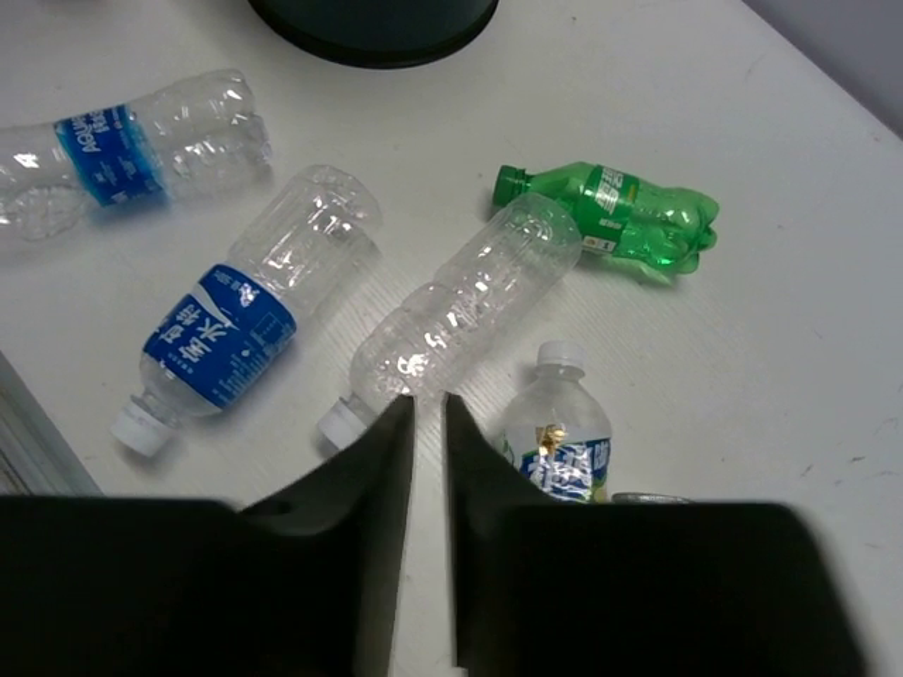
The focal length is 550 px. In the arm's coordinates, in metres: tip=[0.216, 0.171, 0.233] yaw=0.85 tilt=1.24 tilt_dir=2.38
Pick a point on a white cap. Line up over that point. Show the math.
White cap: pixel (136, 429)
Where the gripper would land: (399, 491)
Error right in the picture ≈ -0.149 m
Error up in the picture ≈ 0.025 m
Picture right, in the arm's axes = (cos(yaw), sin(yaw)) = (cos(0.85), sin(0.85)) = (0.660, 0.751)
Picture up, in the arm's axes = (-sin(yaw), cos(yaw)) = (-0.751, 0.660)
Move = error right × picture right + error up × picture up = -0.149 × (0.660, 0.751) + 0.025 × (-0.751, 0.660) = (-0.117, -0.095) m
Target = tip + move = (0.216, 0.171) + (-0.117, -0.095) = (0.099, 0.076) m
Length of the move = √((-0.117)² + (-0.095)²) = 0.151 m
Lined up to begin with (within 0.02 m)? 0.151 ≥ 0.02, so no
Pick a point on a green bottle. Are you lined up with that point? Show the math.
Green bottle: pixel (631, 219)
Where the gripper would land: (399, 491)
Error right in the picture ≈ 0.151 m
Error up in the picture ≈ 0.182 m
Picture right, in the arm's axes = (cos(yaw), sin(yaw)) = (cos(0.85), sin(0.85)) = (0.660, 0.751)
Picture up, in the arm's axes = (-sin(yaw), cos(yaw)) = (-0.751, 0.660)
Move = error right × picture right + error up × picture up = 0.151 × (0.660, 0.751) + 0.182 × (-0.751, 0.660) = (-0.037, 0.234) m
Target = tip + move = (0.216, 0.171) + (-0.037, 0.234) = (0.179, 0.405) m
Length of the move = √((-0.037)² + 0.234²) = 0.237 m
Lined up (within 0.02 m)? 0.237 ≥ 0.02, so no
